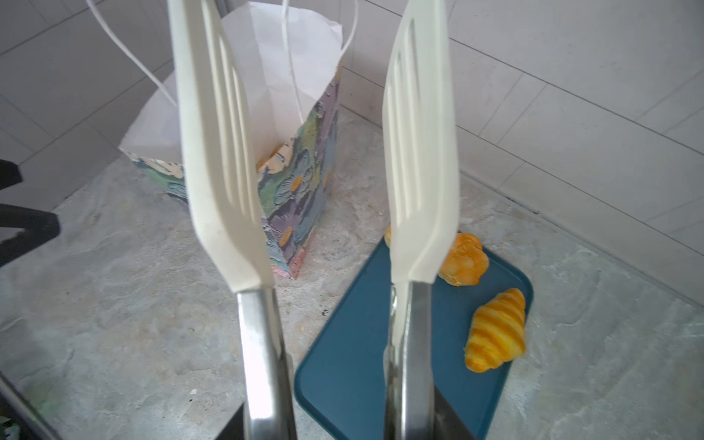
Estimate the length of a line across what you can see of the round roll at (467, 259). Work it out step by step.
True span ≈ 8.7 cm
Edge pixels: (455, 286), (478, 238)
Span in pixels = sqrt((478 - 455)^2 + (286 - 238)^2) = 53 px
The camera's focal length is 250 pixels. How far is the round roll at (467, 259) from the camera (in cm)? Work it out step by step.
Depth = focal length * true span / span in pixels = 250 * 8.7 / 53 = 41.0 cm
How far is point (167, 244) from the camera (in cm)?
44.8
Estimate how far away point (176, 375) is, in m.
0.37
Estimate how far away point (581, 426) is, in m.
0.37
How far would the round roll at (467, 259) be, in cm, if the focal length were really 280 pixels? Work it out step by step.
Depth = focal length * true span / span in pixels = 280 * 8.7 / 53 = 46.0 cm
